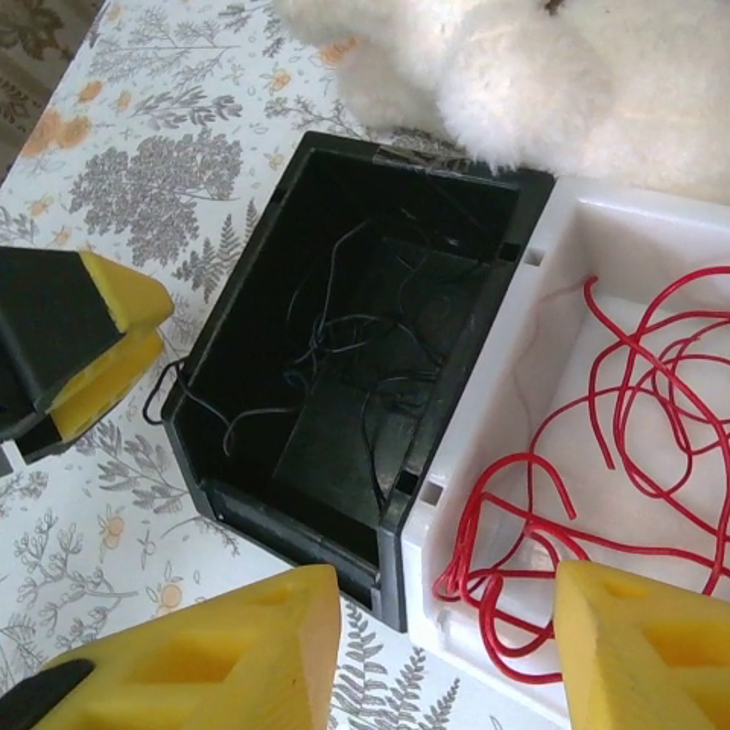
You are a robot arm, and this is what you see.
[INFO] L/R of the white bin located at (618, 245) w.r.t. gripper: right
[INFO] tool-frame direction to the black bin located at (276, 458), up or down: down
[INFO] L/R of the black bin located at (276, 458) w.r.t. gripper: left
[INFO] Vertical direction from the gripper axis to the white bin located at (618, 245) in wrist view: up
